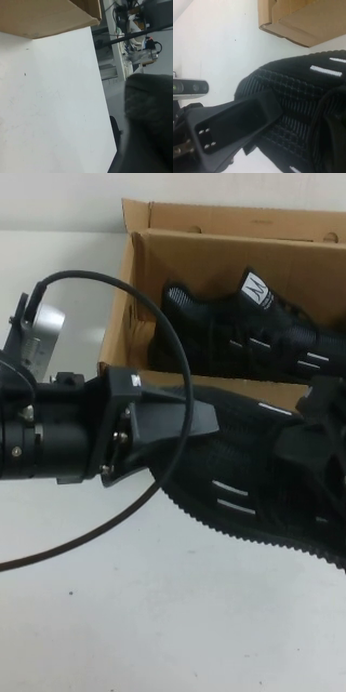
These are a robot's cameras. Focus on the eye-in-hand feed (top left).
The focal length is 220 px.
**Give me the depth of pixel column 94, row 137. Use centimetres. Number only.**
59

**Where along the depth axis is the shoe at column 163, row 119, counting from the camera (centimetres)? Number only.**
10

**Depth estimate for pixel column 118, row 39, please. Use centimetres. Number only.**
95

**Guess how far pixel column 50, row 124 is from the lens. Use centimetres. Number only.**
39

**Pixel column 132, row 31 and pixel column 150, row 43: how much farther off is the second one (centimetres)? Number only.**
61

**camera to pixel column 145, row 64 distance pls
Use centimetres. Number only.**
265

